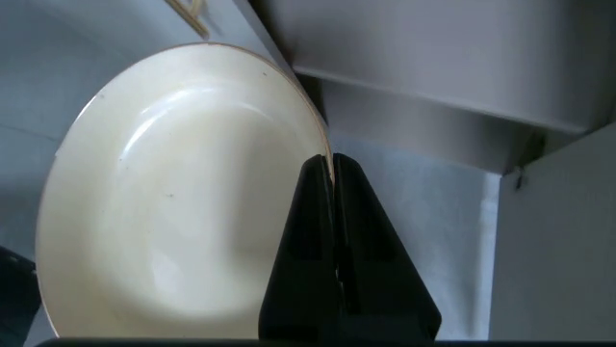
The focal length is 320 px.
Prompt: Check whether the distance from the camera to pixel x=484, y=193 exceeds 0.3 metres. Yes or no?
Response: yes

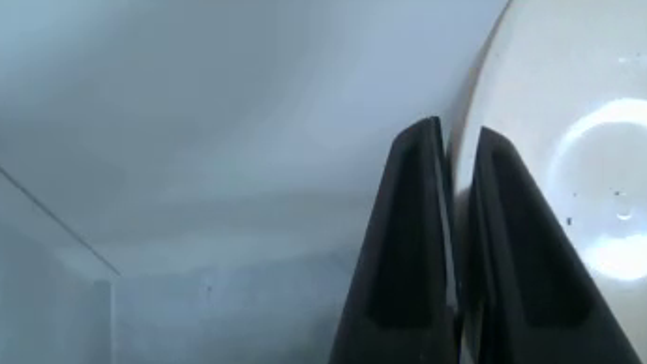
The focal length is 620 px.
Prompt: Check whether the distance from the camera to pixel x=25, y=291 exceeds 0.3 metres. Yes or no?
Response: yes

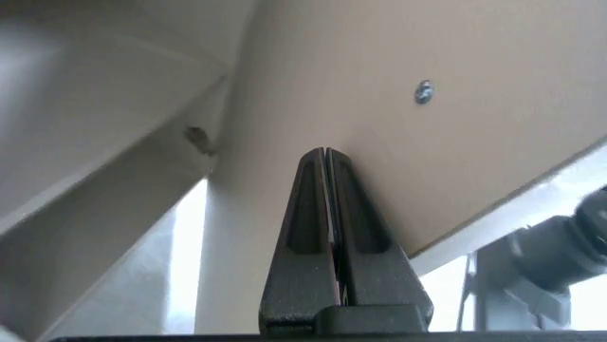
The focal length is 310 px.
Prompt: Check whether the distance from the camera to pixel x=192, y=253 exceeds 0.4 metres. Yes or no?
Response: yes

